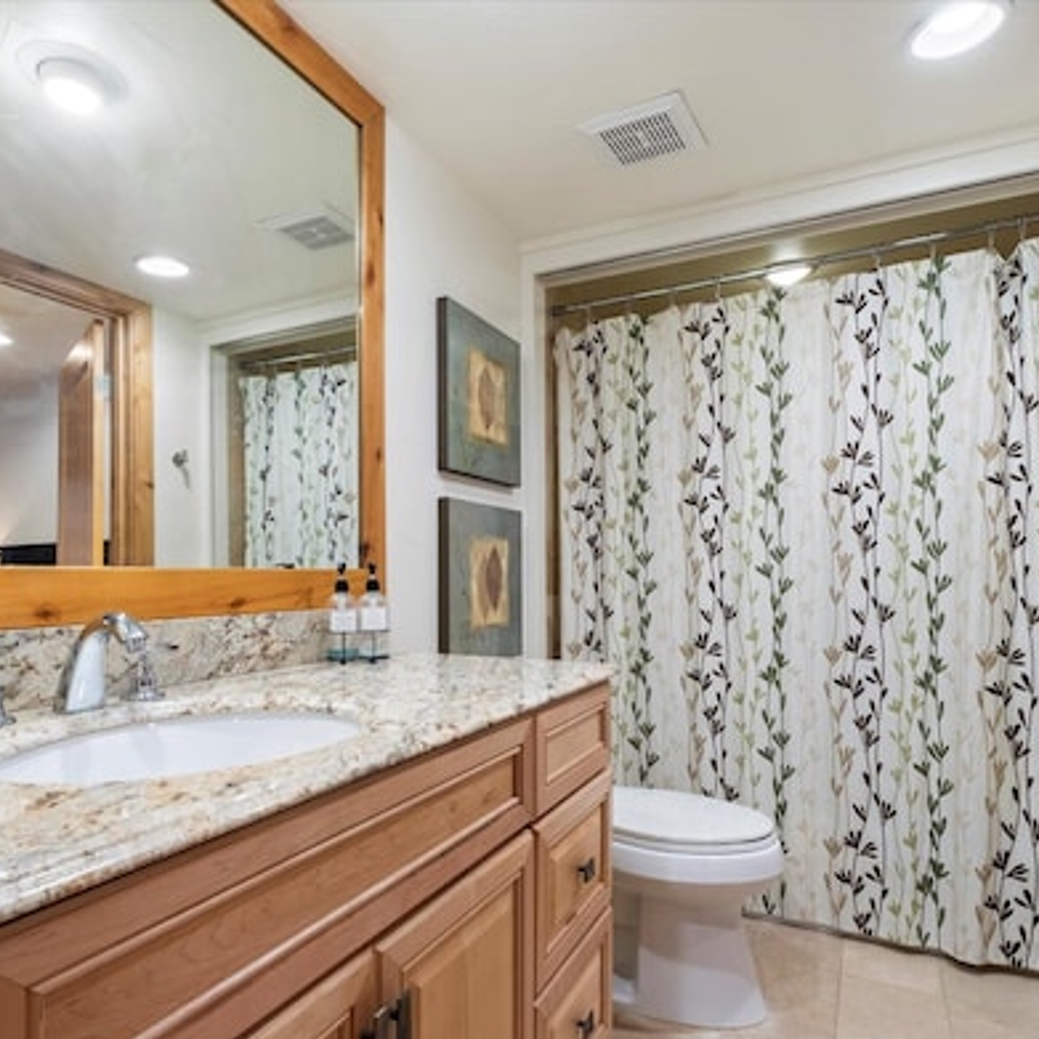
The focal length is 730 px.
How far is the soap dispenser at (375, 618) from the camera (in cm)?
153.2
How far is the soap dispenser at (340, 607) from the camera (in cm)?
152.3
